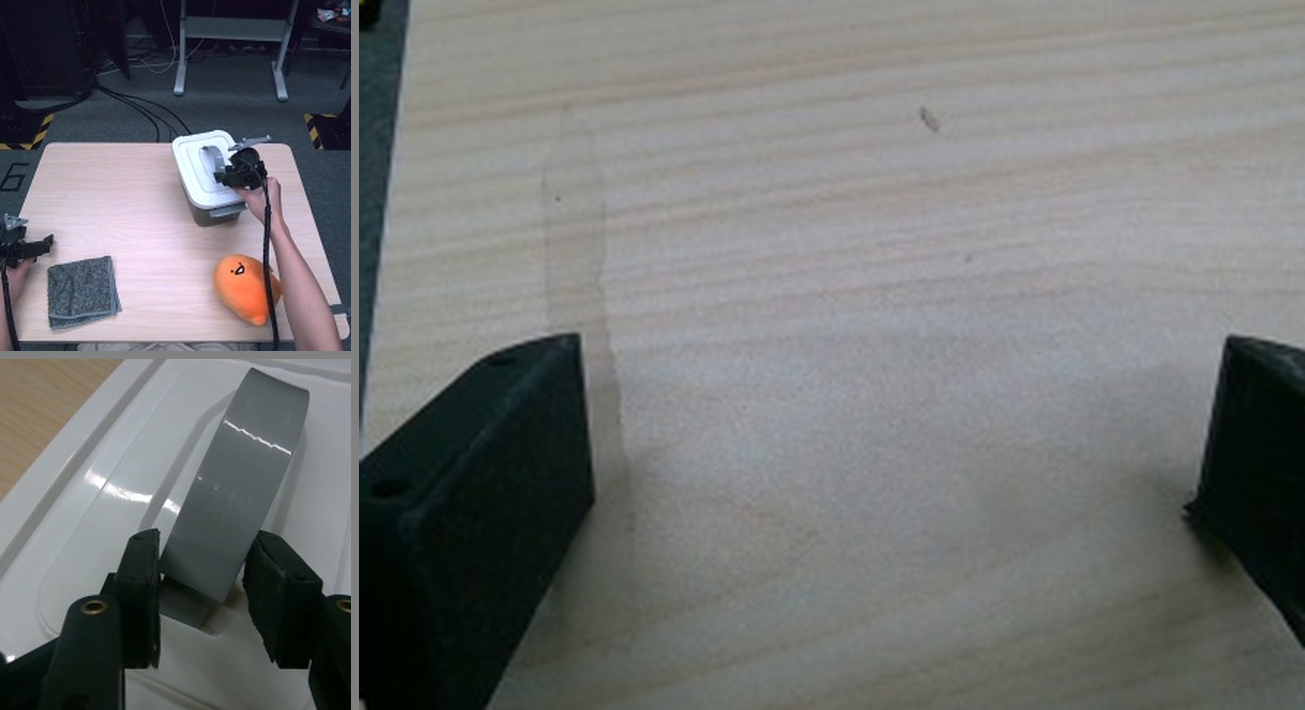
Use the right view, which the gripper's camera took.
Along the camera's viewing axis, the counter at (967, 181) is 12.9 centimeters out.
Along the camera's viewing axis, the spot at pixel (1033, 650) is 9.5 centimeters out.
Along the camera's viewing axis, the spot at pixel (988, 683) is 9.4 centimeters out.
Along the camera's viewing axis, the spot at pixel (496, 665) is 7.1 centimeters out.
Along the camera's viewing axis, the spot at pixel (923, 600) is 9.8 centimeters out.
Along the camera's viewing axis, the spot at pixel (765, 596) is 9.9 centimeters out.
